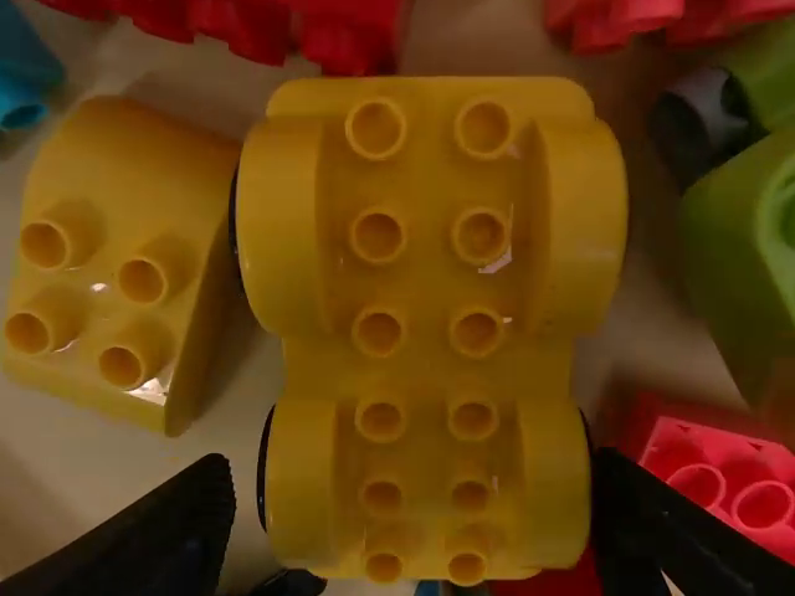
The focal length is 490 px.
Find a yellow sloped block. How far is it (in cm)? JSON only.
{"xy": [106, 266], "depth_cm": 8.2}
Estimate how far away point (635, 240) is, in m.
0.10
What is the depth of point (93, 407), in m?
0.09
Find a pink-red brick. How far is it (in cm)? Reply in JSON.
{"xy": [727, 477], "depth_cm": 10.3}
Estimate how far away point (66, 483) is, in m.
0.12
